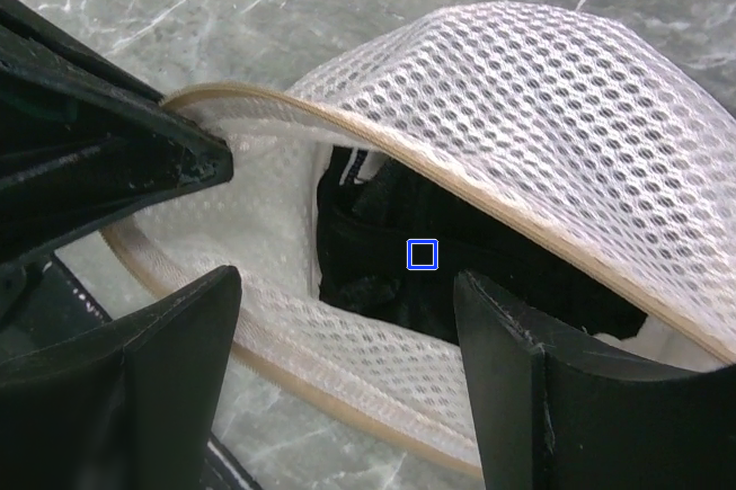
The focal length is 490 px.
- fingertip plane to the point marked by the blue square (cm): 2
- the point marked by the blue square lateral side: right
